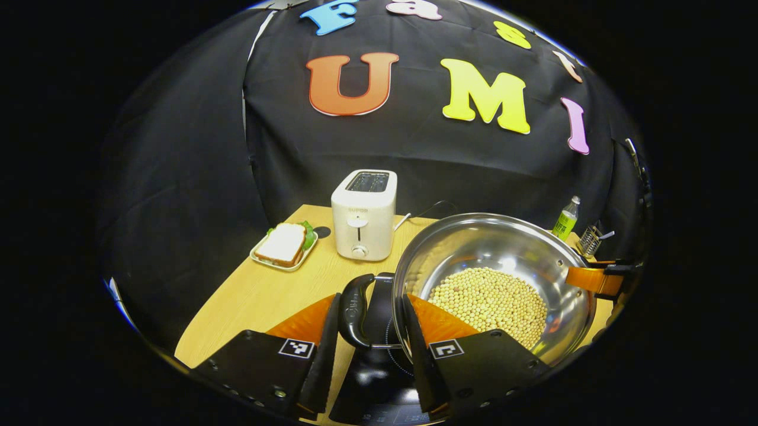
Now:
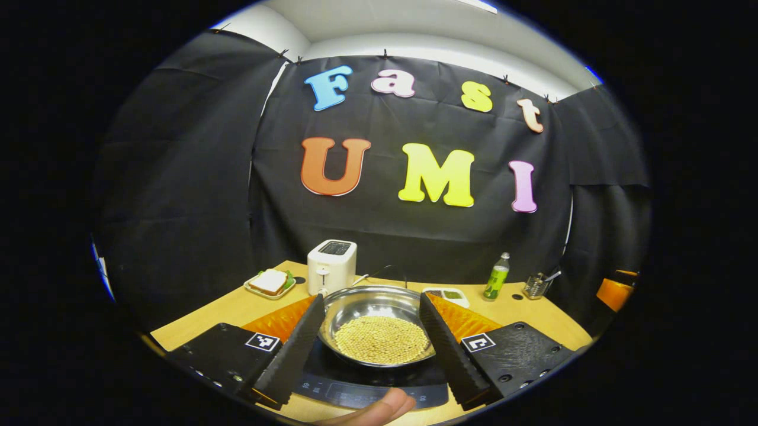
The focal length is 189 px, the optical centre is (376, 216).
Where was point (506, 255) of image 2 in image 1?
[576, 200]
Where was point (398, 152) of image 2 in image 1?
[436, 66]
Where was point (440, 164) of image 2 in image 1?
[490, 83]
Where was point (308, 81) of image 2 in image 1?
[304, 15]
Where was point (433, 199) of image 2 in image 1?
[486, 119]
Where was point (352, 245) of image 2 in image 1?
[390, 175]
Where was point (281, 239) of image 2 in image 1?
[292, 178]
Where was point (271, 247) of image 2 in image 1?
[282, 191]
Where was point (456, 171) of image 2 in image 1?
[509, 93]
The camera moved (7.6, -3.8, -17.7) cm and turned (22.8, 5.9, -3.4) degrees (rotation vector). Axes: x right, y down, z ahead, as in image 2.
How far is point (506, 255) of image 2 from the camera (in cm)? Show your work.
In image 1: (576, 200)
Lens distortion: too large to triangulate
Depth by eye ≈ 50.9 cm
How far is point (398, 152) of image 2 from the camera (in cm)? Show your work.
In image 1: (436, 66)
Lens distortion: too large to triangulate
Depth by eye ≈ 78.1 cm
